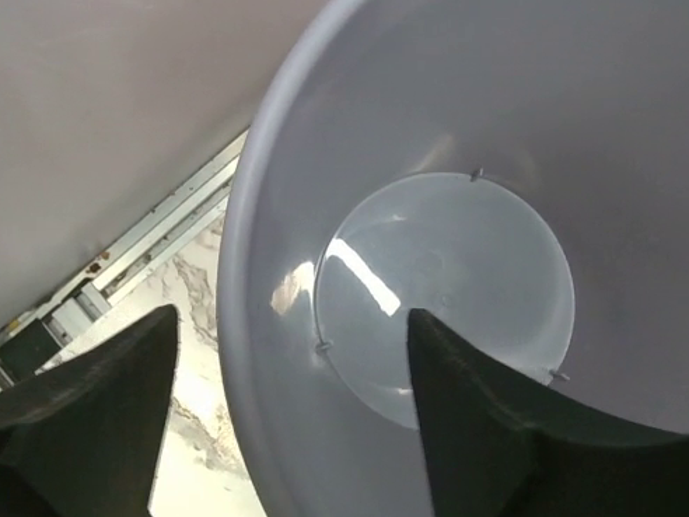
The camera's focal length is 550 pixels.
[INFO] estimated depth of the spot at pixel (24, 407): 3.1 inches.
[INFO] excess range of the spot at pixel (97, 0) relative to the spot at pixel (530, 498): 5.7 inches.
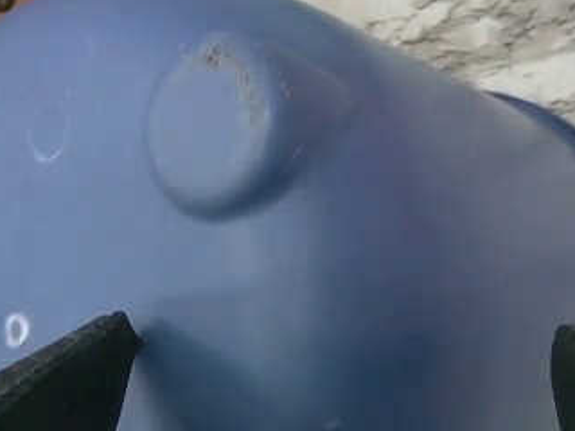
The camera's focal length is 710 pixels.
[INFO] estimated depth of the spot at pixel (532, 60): 15.0 inches.
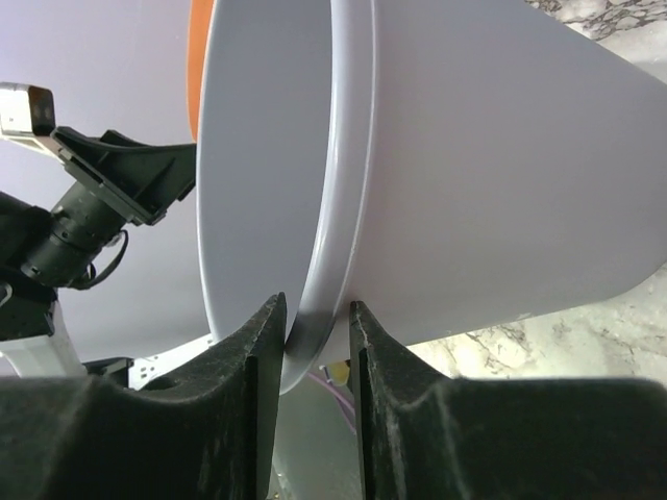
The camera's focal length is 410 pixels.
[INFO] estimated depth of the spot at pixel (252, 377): 3.4 inches.
